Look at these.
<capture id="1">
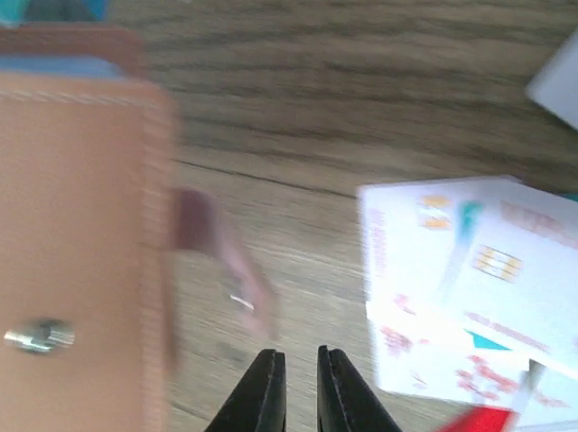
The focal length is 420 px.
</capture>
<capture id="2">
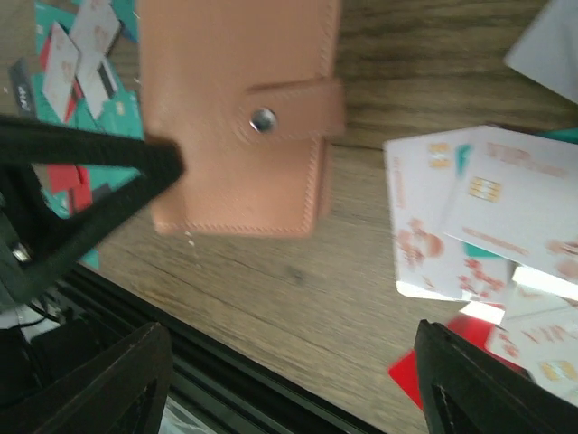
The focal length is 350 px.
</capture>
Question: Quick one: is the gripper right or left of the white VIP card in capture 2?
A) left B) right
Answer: B)

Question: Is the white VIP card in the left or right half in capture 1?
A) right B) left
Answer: A)

